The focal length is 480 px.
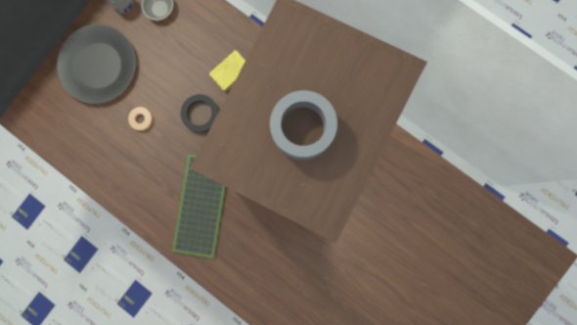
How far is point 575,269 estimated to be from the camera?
2352 mm

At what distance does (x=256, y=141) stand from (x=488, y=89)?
1.07 m

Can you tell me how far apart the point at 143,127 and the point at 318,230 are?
0.81 metres

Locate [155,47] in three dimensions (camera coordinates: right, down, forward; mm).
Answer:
(-416, -360, 1482)

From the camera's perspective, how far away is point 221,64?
56.65 inches

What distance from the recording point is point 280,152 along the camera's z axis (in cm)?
85.2

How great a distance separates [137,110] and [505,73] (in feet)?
3.63

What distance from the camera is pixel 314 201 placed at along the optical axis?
844 millimetres

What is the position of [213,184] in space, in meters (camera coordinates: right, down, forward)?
(-0.226, 0.066, 1.426)

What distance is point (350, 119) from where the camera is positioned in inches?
33.77

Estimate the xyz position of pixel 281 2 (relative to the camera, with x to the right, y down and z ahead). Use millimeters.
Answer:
(-14, -289, 877)

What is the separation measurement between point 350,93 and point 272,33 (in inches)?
6.99

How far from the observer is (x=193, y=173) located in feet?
4.70

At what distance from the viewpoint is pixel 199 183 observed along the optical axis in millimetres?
1426

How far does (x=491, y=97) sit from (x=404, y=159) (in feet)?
1.46

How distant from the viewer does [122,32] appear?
1486mm

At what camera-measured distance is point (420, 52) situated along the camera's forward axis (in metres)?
1.71
